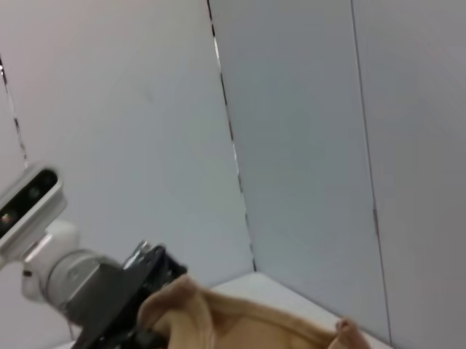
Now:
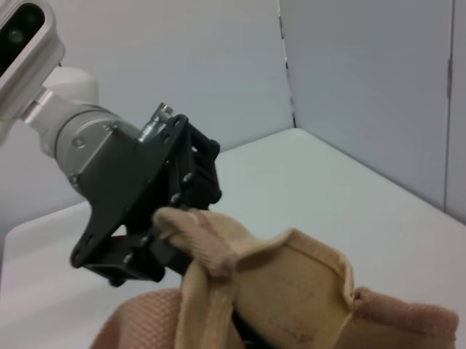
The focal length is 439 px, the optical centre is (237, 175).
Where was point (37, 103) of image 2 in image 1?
[38, 244]
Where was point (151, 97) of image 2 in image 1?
[122, 244]
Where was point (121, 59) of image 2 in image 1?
[97, 211]
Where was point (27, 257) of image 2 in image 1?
out of view
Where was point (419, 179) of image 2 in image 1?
[367, 316]
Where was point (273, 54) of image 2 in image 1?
[233, 205]
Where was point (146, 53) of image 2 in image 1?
[121, 205]
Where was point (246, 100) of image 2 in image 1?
[210, 246]
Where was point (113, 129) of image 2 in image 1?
[101, 263]
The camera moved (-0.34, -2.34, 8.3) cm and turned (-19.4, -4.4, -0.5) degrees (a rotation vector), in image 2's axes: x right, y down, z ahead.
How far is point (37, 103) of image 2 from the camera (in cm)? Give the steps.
In image 1: (38, 244)
Lens distortion: small
With the camera's turn undone = (38, 244) rotated by (19.4, 4.4, 0.5) degrees = (77, 92)
Parallax in x = 77 - 37 = 40 px
Pixels from centre = 77 - 237 = -160 px
Depth = (focal length × move right - pixels from centre × move ahead) / parallax = (439 × (-0.34) - (-160) × 8.3) / 40 = (-149.26 - (-1328)) / 40 = 1178.74 / 40 = 29.5 cm
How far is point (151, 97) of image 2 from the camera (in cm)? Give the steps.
In image 1: (122, 244)
Lens distortion: small
With the camera's turn undone = (122, 244) rotated by (19.4, 4.4, 0.5) degrees = (157, 93)
Parallax in x = 157 - 151 = 6 px, too small to triangulate
Estimated depth ≈ 80.9 cm
